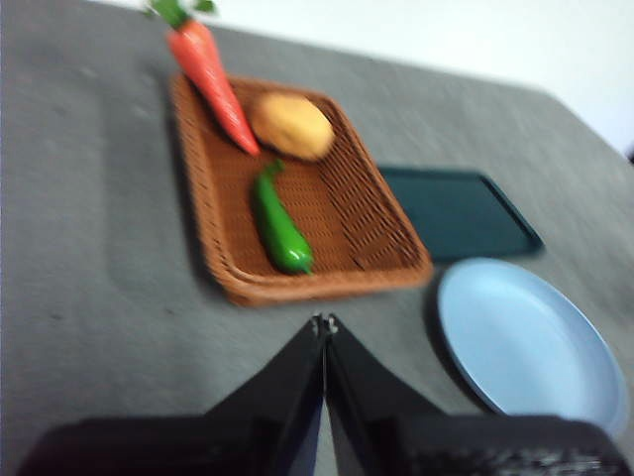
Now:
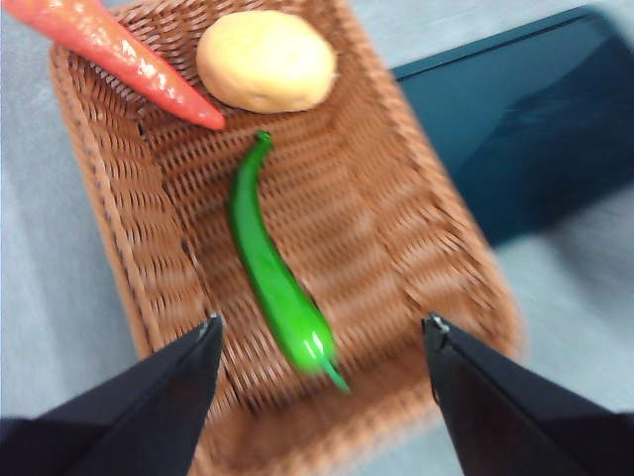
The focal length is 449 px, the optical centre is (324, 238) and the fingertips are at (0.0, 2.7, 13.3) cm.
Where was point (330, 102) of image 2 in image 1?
[325, 162]
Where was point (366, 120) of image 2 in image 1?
[348, 169]
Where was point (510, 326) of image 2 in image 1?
[423, 265]
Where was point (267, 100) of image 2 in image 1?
[291, 143]
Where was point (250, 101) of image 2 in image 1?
[280, 140]
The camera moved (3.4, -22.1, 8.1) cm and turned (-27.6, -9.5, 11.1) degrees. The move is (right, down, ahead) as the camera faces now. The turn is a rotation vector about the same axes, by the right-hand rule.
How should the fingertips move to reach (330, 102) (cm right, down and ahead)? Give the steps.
Match in image 1: (325, 162)
Lens distortion: small
Without the rotation = (325, 162) rotated by (27.6, 9.5, -11.1) degrees = (367, -112)
Shift in y = -112 - 102 = -214 px
Pixels from centre = -112 - 238 = -350 px
Depth = (focal length * move down - pixels from centre * move ahead) / shift = (449 * (-22.1) - (-350) * 8.1) / (-214) = (-9922.9 - (-2835)) / (-214) = -7087.9 / (-214) = 33.1 cm
Right of the camera = (x - centre x) * depth / focal length = (330 - 324) * 33.1 / 449 = 0.4 cm
Down from the camera = (y - centre y) * depth / focal length = (102 - 238) * 33.1 / 449 = -10.0 cm
From the fingertips = (right, down, depth) - fingertips = (0.4, -10.0, 33.1) - (0.0, 2.7, 13.3) = (0.4, -12.7, 19.8) cm
Between the fingers? no
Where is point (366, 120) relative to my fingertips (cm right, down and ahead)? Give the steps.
Match in image 1: (348, 169)
Lens distortion: small
Without the rotation = (348, 169) rotated by (27.6, 9.5, -11.1) degrees = (397, -110)
Shift in y = -110 - 120 = -230 px
Pixels from centre = -110 - 238 = -348 px
Depth = (focal length * move down - pixels from centre * move ahead) / shift = (449 * (-22.1) - (-348) * 8.1) / (-230) = (-9922.9 - (-2818.8)) / (-230) = -7104.1 / (-230) = 30.9 cm
Right of the camera = (x - centre x) * depth / focal length = (366 - 324) * 30.9 / 449 = 2.9 cm
Down from the camera = (y - centre y) * depth / focal length = (120 - 238) * 30.9 / 449 = -8.1 cm
From the fingertips = (right, down, depth) - fingertips = (2.9, -8.1, 30.9) - (0.0, 2.7, 13.3) = (2.9, -10.8, 17.6) cm
Between the fingers? no
